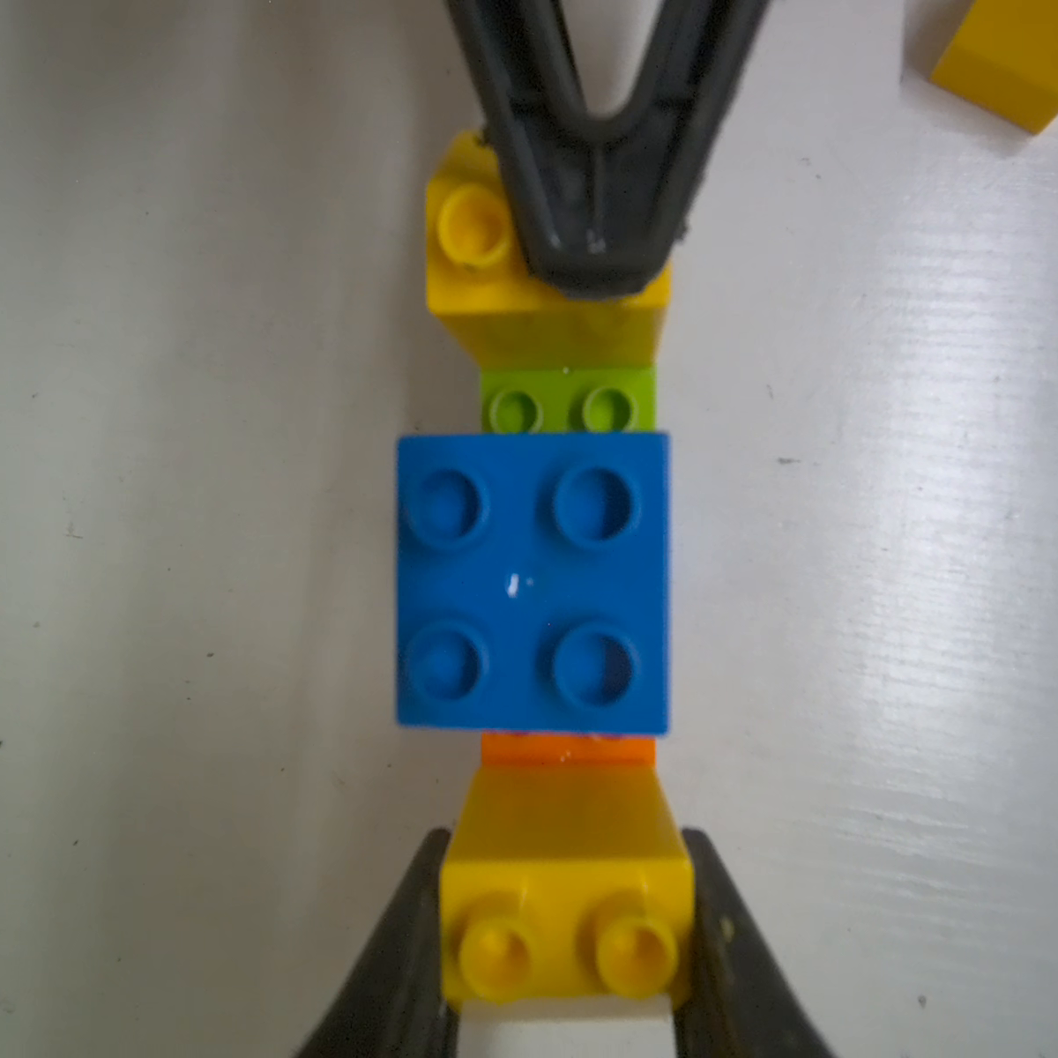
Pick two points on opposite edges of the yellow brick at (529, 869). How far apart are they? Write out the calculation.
Real size ≈ 3.1 cm
Edges: (441, 873), (689, 862)
Size in the image = √((689 − 441)² + (873 − 862)²) = 248 px
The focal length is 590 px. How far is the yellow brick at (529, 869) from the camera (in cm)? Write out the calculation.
Distance from the camera = focal length × real size ÷ size in the image = 590 × 3.1 ÷ 248 = 7.4 cm
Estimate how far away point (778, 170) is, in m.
0.158
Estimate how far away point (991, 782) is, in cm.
15.0
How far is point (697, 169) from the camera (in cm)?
6.8
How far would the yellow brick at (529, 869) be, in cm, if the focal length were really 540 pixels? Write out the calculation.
Distance from the camera = focal length × real size ÷ size in the image = 540 × 3.1 ÷ 248 = 6.8 cm
